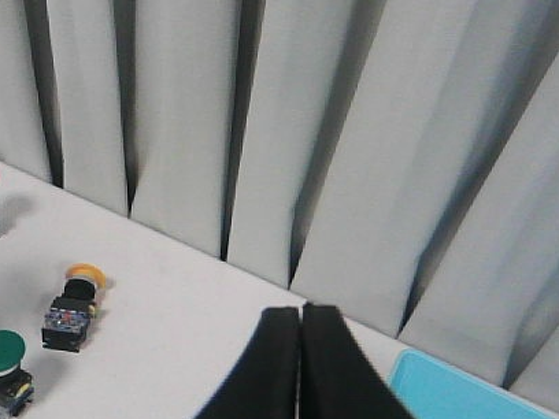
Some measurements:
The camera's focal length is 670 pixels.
| pixel 85,338 depth (from camera) | 644 millimetres |
| pixel 50,315 depth estimate | 620 millimetres |
| depth of pixel 356,207 | 604 millimetres |
| camera range to pixel 263,36 | 533 millimetres |
